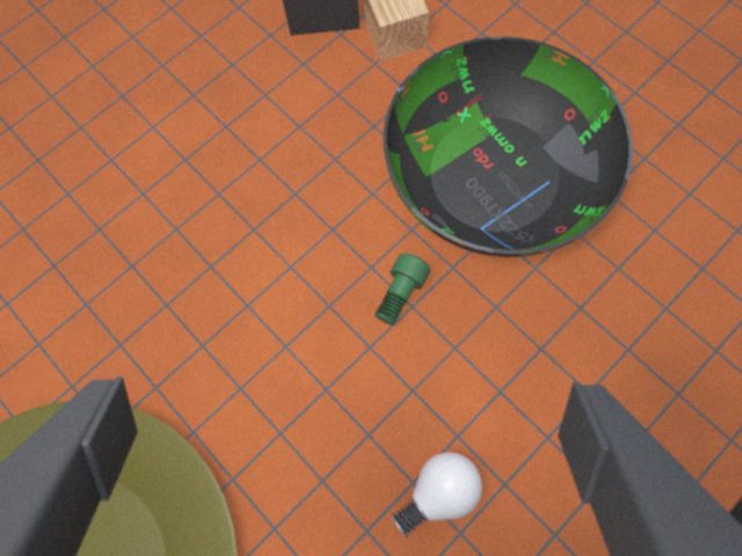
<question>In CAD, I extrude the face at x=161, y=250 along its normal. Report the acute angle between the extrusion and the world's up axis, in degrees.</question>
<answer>Around 0 deg</answer>
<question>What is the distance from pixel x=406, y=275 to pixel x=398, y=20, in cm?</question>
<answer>Around 19.4cm</answer>
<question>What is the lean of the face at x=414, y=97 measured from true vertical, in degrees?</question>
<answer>Around 26 deg</answer>
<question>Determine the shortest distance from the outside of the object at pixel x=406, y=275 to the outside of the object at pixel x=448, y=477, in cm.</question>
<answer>Around 8.7cm</answer>
